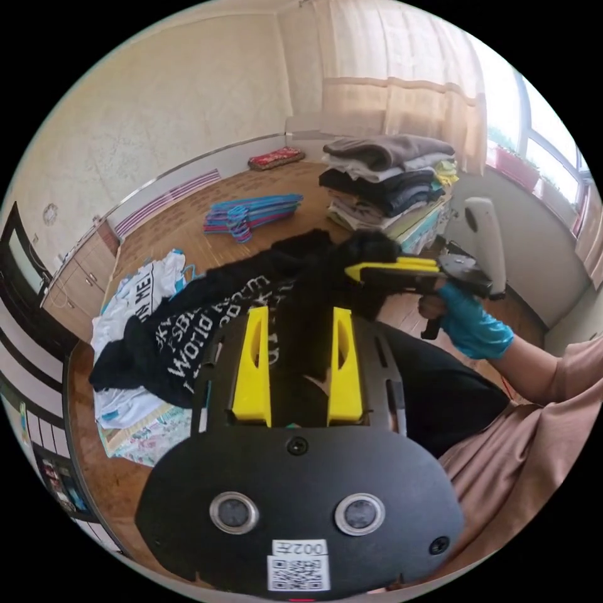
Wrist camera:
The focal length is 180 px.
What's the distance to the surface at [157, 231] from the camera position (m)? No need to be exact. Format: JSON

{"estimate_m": 1.00}

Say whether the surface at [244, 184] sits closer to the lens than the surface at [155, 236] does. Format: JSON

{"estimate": false}

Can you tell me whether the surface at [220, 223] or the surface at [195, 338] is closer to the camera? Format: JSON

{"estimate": "surface at [195, 338]"}

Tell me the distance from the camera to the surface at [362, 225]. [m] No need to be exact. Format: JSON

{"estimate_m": 0.57}

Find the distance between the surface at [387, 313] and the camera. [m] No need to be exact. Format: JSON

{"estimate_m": 0.99}

